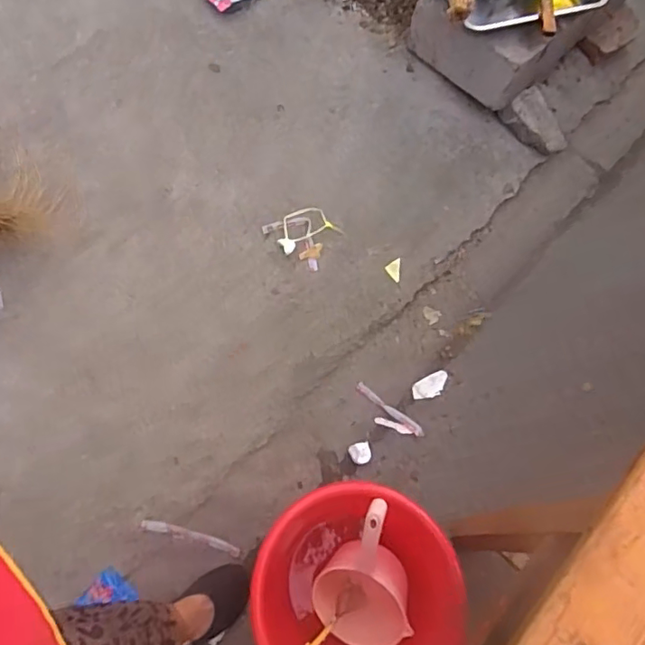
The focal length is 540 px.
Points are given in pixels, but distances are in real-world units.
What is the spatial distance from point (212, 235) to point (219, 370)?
0.298m

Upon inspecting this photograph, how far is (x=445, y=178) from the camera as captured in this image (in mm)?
1274

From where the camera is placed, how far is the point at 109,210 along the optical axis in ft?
3.822

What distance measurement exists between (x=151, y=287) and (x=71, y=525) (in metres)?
0.477

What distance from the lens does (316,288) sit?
3.865 feet

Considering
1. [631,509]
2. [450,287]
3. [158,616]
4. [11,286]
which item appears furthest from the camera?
[450,287]

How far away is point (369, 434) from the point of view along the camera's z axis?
45.09 inches

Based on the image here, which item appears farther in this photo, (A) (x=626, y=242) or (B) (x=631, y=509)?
(A) (x=626, y=242)

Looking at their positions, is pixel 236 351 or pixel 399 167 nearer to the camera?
pixel 236 351

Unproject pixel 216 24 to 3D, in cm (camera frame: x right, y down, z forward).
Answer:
(-26.4, -73.9, 126.7)

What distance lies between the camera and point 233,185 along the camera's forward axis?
123.1 cm

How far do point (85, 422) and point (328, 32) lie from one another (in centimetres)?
107.0

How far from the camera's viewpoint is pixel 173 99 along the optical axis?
49.80 inches

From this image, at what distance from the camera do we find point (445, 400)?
1169mm

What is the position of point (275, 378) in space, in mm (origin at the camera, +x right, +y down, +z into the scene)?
(-99, 116, 1145)

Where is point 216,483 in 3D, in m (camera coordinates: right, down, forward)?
(-0.212, 0.317, 1.098)

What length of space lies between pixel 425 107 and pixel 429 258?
15.27 inches

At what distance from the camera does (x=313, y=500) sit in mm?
857

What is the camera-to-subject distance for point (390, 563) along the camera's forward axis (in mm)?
965

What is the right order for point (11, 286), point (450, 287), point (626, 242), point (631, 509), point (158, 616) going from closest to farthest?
point (631, 509), point (158, 616), point (11, 286), point (450, 287), point (626, 242)

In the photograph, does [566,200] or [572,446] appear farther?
[566,200]

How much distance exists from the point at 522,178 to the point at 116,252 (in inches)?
38.65

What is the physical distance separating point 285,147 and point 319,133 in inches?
3.50
